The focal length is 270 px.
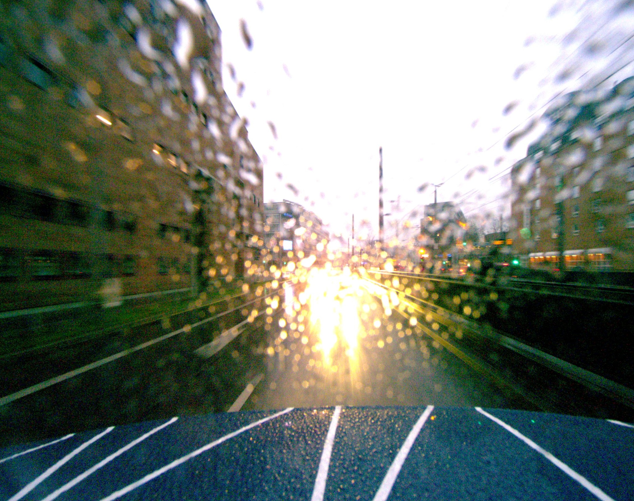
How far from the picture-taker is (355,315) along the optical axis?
8.82m

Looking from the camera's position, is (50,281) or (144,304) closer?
(50,281)

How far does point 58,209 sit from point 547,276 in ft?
89.6

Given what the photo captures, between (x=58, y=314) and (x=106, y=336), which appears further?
(x=58, y=314)

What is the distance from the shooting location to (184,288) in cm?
1787

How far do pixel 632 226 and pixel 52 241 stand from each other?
50.7m

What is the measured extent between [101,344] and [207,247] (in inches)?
630

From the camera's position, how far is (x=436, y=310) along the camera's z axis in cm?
672

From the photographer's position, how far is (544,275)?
18559 millimetres

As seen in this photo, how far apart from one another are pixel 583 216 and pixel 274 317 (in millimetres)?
48373

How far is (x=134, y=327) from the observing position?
27.9 ft

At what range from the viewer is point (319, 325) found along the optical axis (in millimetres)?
7699

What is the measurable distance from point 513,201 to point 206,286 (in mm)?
58850

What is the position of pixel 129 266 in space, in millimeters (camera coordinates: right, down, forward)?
(-8899, 843, 13897)

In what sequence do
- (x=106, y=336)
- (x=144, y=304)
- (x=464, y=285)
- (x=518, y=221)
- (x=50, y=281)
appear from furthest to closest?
(x=518, y=221) > (x=464, y=285) > (x=144, y=304) > (x=50, y=281) > (x=106, y=336)

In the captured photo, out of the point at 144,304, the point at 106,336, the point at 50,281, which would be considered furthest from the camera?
the point at 144,304

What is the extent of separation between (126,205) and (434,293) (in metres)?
14.1

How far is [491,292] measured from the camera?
5.93 meters

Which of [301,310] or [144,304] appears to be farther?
[144,304]

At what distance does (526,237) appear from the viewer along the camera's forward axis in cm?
4675

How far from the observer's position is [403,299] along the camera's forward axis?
33.1 ft

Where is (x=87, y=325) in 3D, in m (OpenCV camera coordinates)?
(-6.72, 2.25, 8.57)

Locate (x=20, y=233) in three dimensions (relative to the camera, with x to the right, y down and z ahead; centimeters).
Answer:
(-922, -49, 948)
